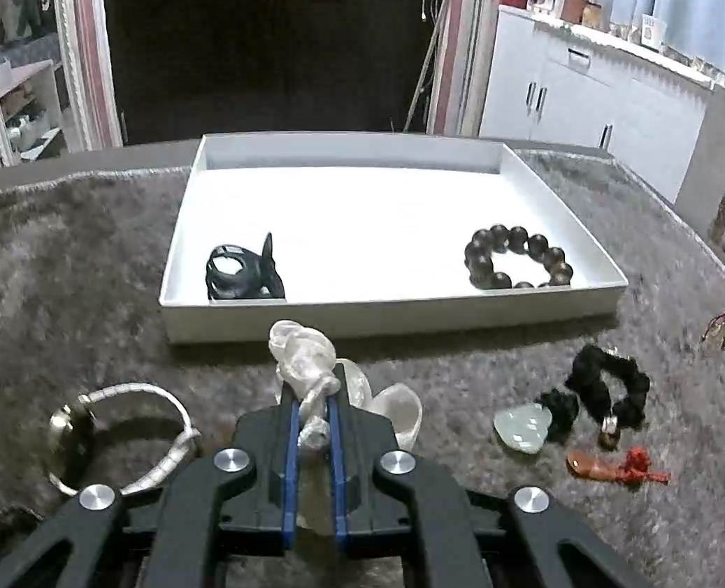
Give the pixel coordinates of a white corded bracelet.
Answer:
(132, 436)

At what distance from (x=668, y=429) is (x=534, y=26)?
1499mm

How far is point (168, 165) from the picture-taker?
41.3 cm

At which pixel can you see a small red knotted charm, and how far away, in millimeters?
[621,467], 209 millimeters

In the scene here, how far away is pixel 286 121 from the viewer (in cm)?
181.2

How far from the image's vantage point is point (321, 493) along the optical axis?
111mm

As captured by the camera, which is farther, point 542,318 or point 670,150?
point 670,150

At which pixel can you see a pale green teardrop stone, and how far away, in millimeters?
(523, 429), 222 millimeters

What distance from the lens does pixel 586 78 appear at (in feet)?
3.56

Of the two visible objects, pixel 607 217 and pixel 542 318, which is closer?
pixel 542 318

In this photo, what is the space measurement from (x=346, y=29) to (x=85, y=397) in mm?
1841

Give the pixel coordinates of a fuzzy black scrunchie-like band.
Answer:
[604, 394]

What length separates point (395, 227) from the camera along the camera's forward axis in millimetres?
361

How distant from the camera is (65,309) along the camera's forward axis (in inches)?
9.68

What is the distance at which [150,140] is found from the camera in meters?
1.67

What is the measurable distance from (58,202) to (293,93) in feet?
5.28

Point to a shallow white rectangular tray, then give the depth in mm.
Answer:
(384, 313), 254 mm

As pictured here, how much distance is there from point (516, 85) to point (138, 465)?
1.68 m

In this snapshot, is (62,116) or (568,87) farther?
(62,116)

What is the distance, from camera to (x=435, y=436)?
0.22m

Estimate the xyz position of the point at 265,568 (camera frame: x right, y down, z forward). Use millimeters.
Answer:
(-38, 120, 157)

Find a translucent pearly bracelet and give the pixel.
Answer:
(307, 359)

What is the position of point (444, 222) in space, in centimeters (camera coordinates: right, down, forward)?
(7.4, -6.3, 37.6)
